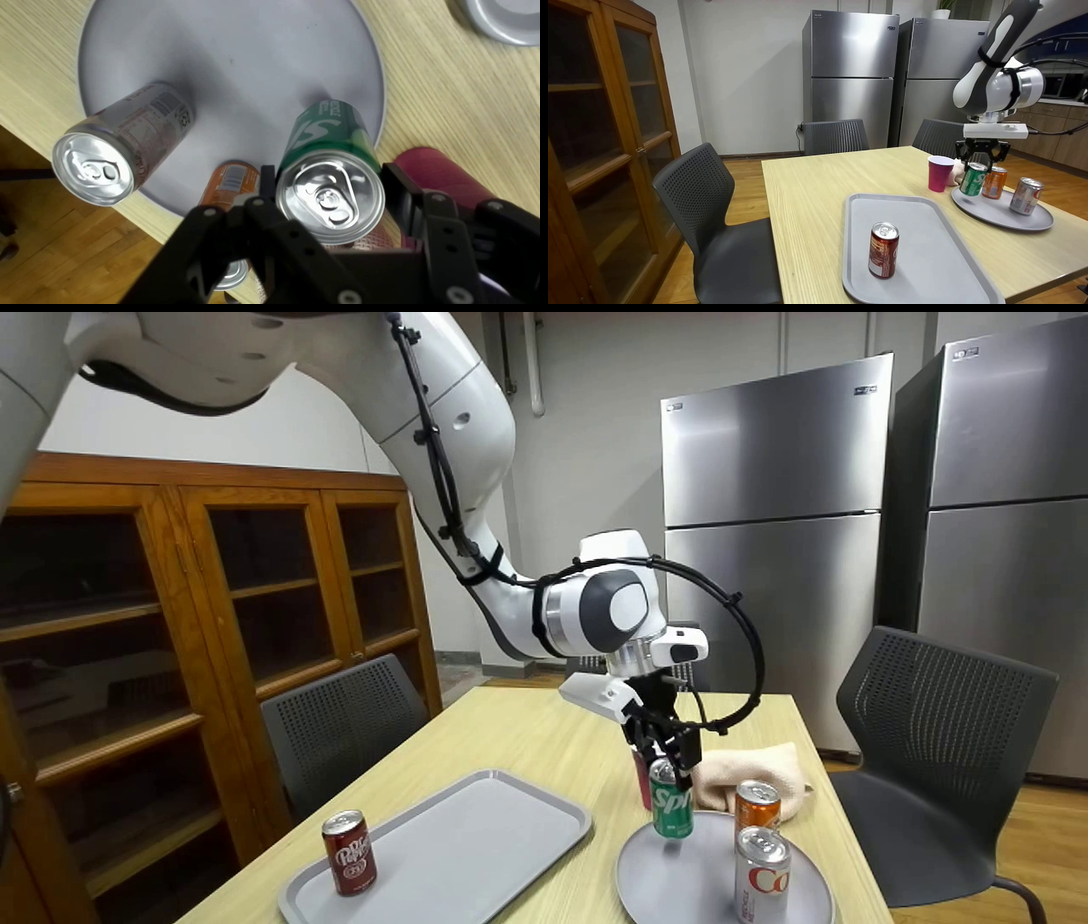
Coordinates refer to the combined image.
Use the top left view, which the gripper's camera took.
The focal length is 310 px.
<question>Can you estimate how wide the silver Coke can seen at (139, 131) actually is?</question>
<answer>about 2.0 inches</answer>
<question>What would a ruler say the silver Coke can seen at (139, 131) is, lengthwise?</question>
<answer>about 4.2 inches</answer>
